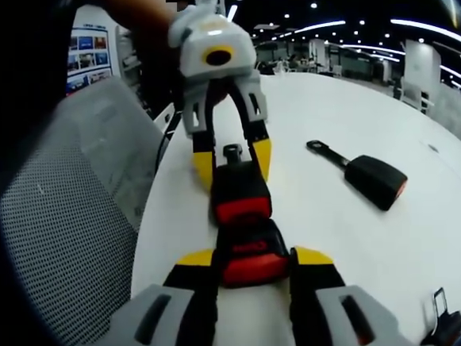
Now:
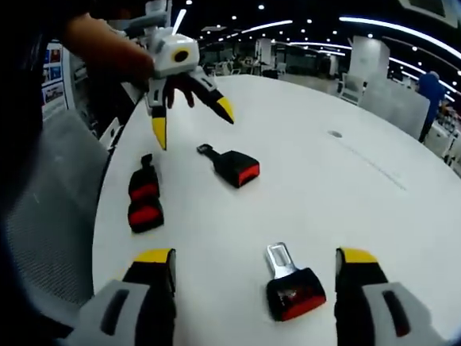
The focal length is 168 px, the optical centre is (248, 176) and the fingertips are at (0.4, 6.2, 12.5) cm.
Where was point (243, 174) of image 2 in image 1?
[398, 192]
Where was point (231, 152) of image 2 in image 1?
[365, 158]
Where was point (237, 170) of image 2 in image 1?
[391, 185]
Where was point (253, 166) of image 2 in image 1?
[403, 181]
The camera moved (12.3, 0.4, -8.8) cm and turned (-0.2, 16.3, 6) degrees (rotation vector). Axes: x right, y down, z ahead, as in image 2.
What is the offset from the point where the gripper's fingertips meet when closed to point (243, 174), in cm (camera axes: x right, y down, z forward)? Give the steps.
Same point in image 1: (398, 192)
Lens distortion: too large to triangulate
Estimated depth ~ 24.9 cm
Right of the camera = (x - centre x) * depth / focal length = (243 - 248) * 24.9 / 168 = -0.7 cm
Down from the camera = (y - centre y) * depth / focal length = (174 - 176) * 24.9 / 168 = -0.3 cm
Offset = (right, down, depth) - fingertips = (-0.7, -0.3, 24.9) - (0.4, 6.2, 12.5) = (-1.1, -6.5, 12.4) cm
Would the fingertips close on that exact spot? no
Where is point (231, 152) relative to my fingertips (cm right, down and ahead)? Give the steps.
Same point in image 1: (365, 158)
Lens distortion: too large to triangulate
Estimated depth ~ 29.4 cm
Right of the camera = (x - centre x) * depth / focal length = (231 - 248) * 29.4 / 168 = -3.0 cm
Down from the camera = (y - centre y) * depth / focal length = (152 - 176) * 29.4 / 168 = -4.2 cm
Offset = (right, down, depth) - fingertips = (-3.0, -4.2, 29.4) - (0.4, 6.2, 12.5) = (-3.4, -10.4, 16.9) cm
Would the fingertips close on that exact spot? no
